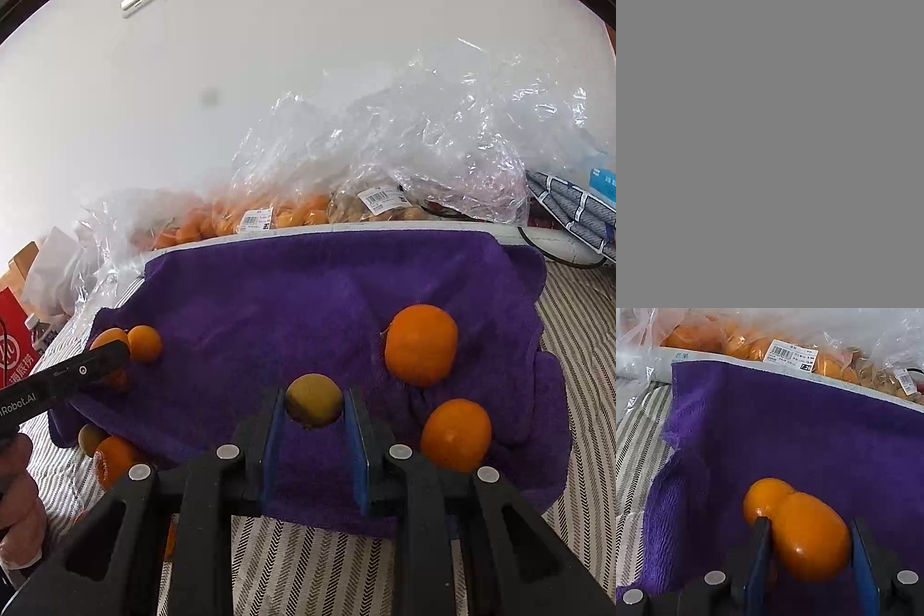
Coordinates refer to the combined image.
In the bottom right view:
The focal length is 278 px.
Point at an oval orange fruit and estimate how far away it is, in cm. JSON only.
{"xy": [812, 536], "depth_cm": 10.3}
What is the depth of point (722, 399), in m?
0.192
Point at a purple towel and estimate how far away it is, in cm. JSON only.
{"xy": [837, 439], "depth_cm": 24.2}
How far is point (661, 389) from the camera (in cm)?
23.0
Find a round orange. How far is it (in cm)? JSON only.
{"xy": [765, 498], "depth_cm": 13.9}
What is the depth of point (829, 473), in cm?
20.8
